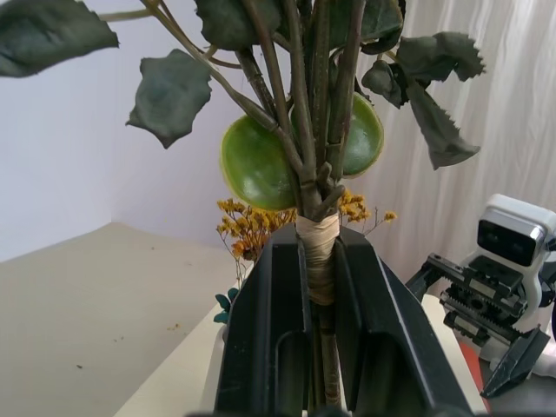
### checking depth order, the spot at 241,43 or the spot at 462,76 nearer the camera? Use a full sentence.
Weighing the spot at 241,43 against the spot at 462,76 for camera distance, the nearer is the spot at 241,43.

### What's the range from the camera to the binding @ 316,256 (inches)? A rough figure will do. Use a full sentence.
From where the picture was taken, the binding @ 316,256 is about 3 in away.

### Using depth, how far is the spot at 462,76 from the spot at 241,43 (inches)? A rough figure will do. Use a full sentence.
The estimated distance from the spot at 241,43 to the spot at 462,76 is 3 in.

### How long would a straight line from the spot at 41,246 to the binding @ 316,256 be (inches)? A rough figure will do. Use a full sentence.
The estimated distance from the binding @ 316,256 to the spot at 41,246 is 30 in.

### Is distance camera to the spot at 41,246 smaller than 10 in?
no

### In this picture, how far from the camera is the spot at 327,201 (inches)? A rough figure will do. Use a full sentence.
Measured from the camera, the spot at 327,201 is 3 in away.

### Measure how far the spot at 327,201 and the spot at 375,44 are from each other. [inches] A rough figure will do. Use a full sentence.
The distance from the spot at 327,201 to the spot at 375,44 is 2 in.

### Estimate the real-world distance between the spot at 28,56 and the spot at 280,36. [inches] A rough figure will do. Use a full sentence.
The distance separating the spot at 28,56 and the spot at 280,36 is roughly 2 in.

